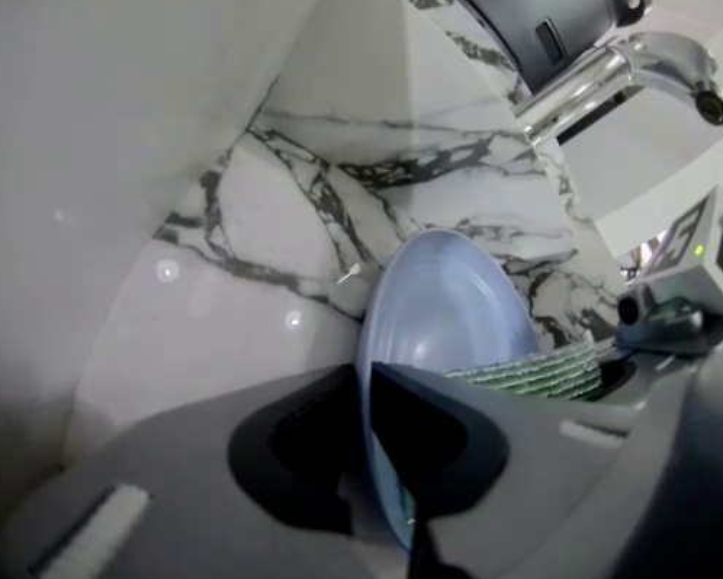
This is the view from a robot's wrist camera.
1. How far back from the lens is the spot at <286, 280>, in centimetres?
approx. 11.2 centimetres
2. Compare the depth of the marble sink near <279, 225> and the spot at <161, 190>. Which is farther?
the marble sink near <279, 225>
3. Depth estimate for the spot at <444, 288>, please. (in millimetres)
approx. 191 millimetres
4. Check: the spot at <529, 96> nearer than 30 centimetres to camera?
yep
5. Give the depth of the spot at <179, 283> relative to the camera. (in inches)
approx. 3.1 inches
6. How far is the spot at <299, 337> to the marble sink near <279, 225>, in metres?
approx. 0.065 metres
